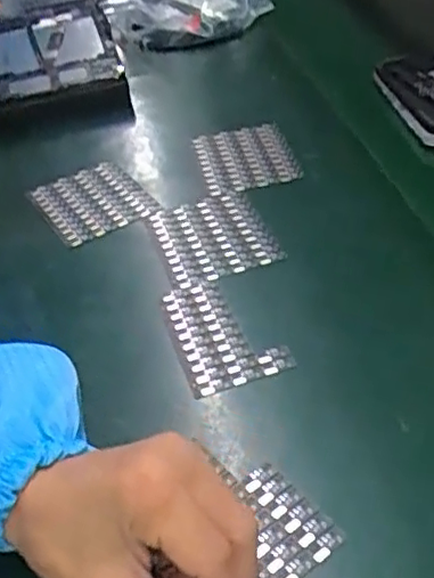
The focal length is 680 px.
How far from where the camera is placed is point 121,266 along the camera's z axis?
1.672ft

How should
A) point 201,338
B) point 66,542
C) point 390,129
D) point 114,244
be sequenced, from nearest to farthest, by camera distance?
point 66,542
point 201,338
point 114,244
point 390,129

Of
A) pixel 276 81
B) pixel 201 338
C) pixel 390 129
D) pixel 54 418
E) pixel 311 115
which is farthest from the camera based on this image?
pixel 276 81

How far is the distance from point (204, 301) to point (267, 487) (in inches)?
6.08

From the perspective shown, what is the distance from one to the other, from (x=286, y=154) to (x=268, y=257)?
0.480ft

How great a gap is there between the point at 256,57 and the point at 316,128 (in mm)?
167

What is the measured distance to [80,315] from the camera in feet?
1.549

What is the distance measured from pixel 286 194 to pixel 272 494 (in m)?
0.303

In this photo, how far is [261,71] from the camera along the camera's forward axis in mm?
873

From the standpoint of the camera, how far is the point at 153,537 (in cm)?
25.0

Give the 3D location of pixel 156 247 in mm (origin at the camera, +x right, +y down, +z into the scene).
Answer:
(-46, -31, 517)

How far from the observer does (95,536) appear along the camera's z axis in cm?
25.9

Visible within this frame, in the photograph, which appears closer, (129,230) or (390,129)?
(129,230)

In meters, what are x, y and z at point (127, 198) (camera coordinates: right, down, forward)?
(-0.075, -0.075, 0.573)

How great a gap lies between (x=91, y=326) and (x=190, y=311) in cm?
6.9

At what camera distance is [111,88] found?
712 millimetres

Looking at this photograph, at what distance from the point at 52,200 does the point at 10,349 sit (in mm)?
268

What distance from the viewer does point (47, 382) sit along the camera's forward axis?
337mm

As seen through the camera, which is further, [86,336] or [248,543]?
[86,336]

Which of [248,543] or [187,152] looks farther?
[187,152]

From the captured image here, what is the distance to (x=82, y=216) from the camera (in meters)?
0.562

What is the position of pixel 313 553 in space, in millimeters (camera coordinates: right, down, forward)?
(46, 126, 314)

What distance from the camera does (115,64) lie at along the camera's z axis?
72.9 cm
